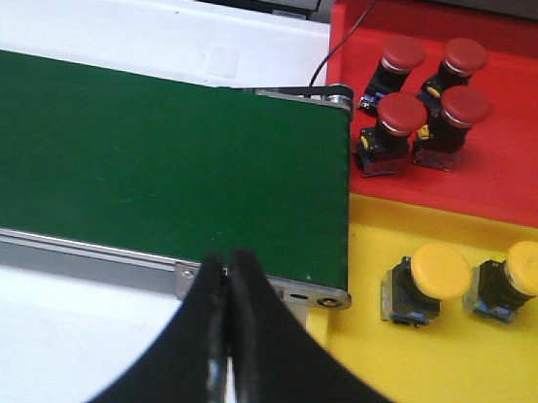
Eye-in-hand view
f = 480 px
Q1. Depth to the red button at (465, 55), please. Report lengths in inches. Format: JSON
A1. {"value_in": 16.2}

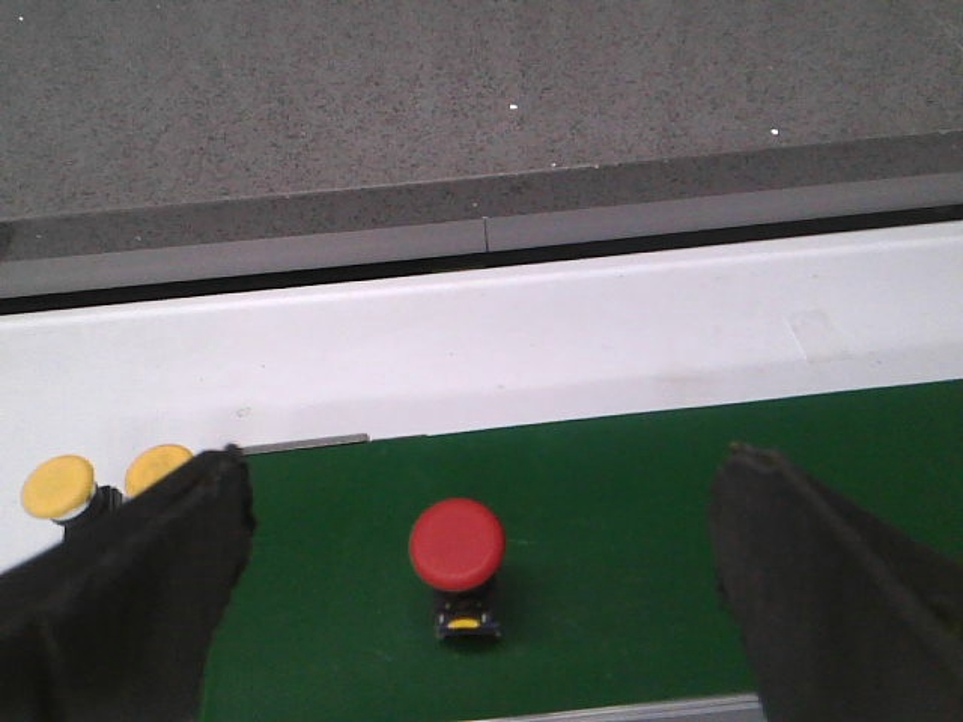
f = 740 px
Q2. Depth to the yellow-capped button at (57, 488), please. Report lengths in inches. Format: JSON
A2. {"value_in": 15.9}

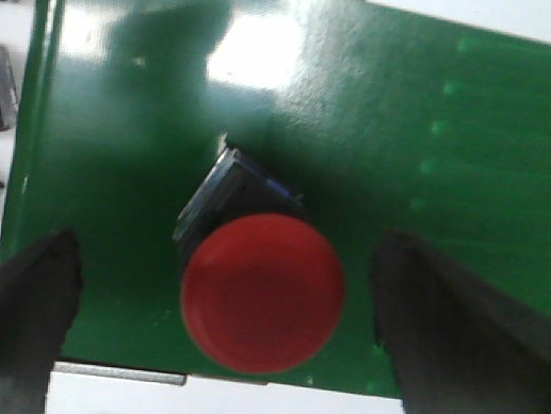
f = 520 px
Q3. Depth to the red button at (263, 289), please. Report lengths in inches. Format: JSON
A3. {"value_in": 5.5}

